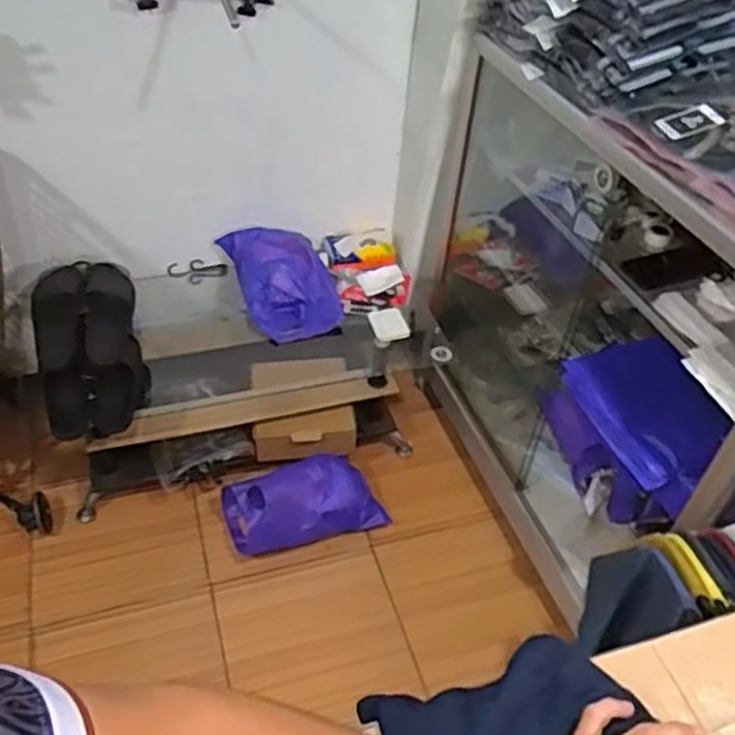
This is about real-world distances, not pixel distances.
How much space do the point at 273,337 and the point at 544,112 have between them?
0.789 meters

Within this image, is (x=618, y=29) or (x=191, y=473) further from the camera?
(x=191, y=473)

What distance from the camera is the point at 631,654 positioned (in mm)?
651

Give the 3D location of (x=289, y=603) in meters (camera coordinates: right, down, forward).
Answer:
(-0.181, 0.541, 1.716)

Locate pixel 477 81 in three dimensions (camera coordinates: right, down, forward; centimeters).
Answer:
(24.2, -63.2, 161.9)

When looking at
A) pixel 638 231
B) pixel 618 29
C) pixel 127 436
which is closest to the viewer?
pixel 618 29

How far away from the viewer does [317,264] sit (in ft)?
6.263

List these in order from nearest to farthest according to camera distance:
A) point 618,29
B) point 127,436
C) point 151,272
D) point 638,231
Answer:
point 618,29 < point 638,231 < point 127,436 < point 151,272

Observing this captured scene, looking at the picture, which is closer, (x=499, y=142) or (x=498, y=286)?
(x=499, y=142)

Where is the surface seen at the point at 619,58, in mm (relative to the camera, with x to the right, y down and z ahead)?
(406, -499, 1192)

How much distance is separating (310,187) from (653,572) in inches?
48.80

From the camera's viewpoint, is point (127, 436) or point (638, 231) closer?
point (638, 231)

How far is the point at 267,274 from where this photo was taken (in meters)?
1.819

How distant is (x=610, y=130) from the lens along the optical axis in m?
1.198

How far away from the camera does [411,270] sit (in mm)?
2018

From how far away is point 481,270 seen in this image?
200.5 centimetres

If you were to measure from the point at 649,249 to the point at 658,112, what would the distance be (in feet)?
1.055

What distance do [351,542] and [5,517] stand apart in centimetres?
85.5

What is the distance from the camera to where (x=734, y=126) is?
3.605 feet

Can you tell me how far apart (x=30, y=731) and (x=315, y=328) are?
152.6 centimetres

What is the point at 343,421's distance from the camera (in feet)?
6.089

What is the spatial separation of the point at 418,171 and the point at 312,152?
27.8 cm

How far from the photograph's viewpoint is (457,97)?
168.6 cm
